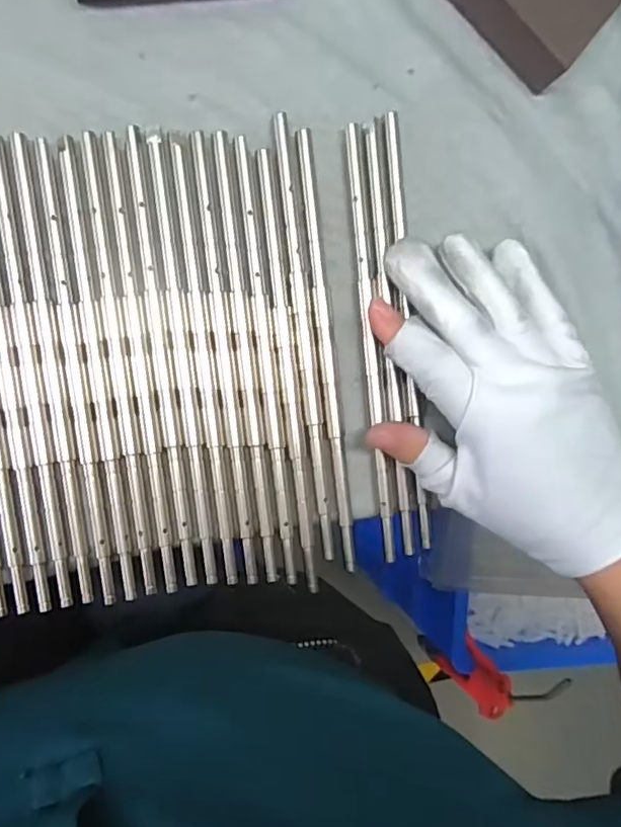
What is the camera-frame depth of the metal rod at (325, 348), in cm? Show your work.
Edge pixels: (300, 128), (348, 568)
Real size across the line of sight ≈ 21.7 cm
Size in the image = √((348 - 300)² + (568 - 128)²) = 443 px
Focal length ≈ 590 px
Distance = focal length × real size / size in the image = 590 × 21.7 / 443 = 28.9 cm
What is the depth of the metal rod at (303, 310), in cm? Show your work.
Edge pixels: (283, 114), (330, 560)
Real size across the line of sight ≈ 21.8 cm
Size in the image = √((330 - 283)² + (560 - 114)²) = 448 px
Distance = focal length × real size / size in the image = 590 × 21.8 / 448 = 28.7 cm
